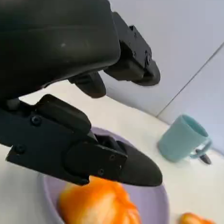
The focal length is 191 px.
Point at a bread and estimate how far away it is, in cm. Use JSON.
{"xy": [97, 205], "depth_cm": 20.3}
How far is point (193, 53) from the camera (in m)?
0.486
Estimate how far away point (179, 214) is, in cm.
34.0
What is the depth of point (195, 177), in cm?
47.2
